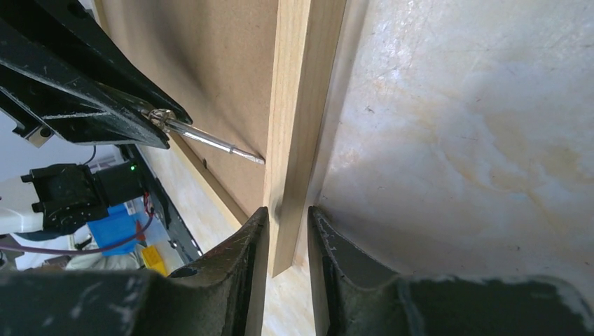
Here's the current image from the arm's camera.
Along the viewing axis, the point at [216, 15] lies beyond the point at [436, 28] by 82 mm.
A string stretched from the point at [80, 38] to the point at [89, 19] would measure 13 mm.
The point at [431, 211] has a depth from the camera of 96 mm.
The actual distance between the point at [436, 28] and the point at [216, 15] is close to 121 mm.
